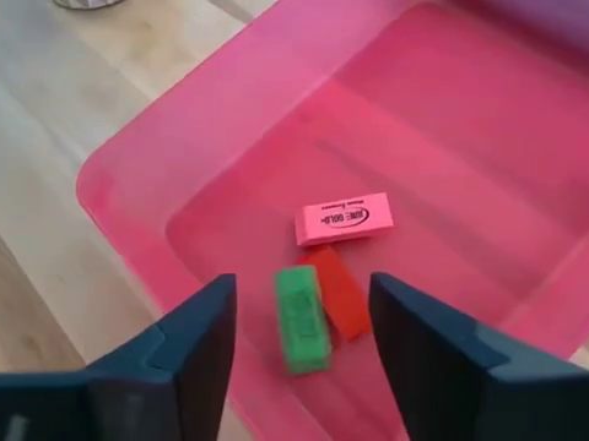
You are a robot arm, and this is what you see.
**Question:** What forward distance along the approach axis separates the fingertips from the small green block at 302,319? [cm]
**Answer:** 6.8 centimetres.

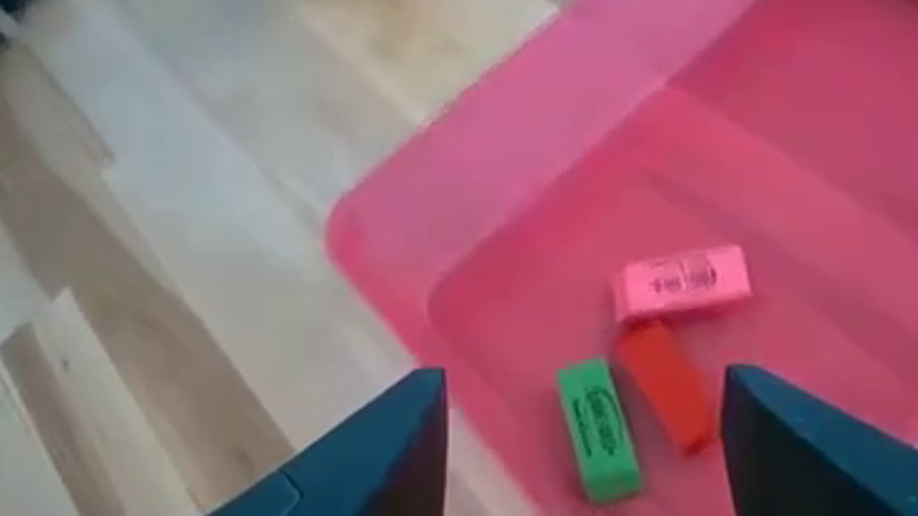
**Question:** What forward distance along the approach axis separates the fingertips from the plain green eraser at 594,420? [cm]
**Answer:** 15.6 centimetres.

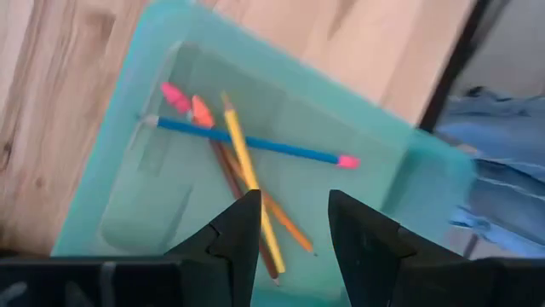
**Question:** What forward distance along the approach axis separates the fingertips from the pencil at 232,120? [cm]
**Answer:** 10.8 centimetres.

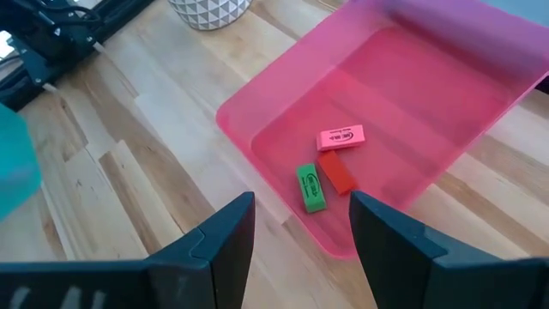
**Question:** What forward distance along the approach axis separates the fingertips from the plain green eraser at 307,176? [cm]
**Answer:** 16.9 centimetres.

